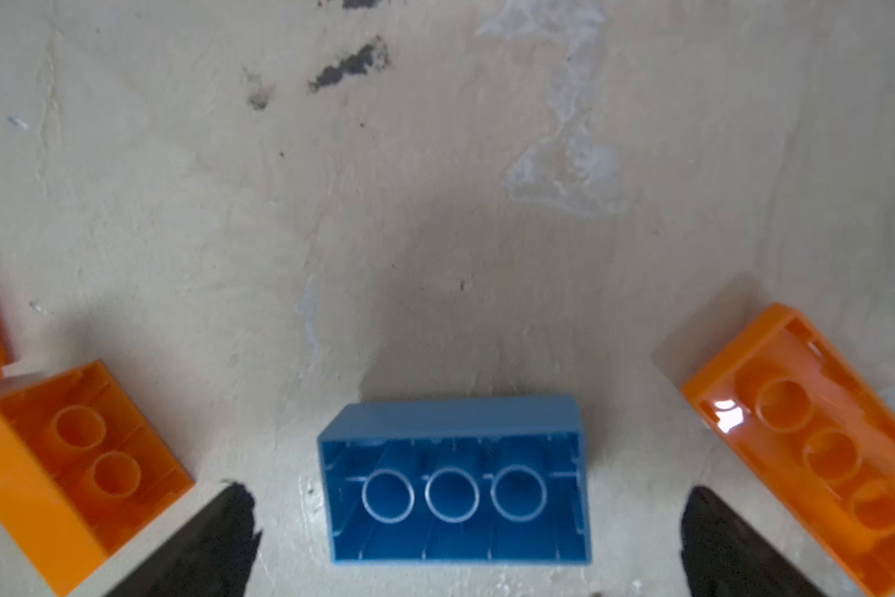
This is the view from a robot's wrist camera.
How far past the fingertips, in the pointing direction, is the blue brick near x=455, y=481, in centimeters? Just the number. 1.9
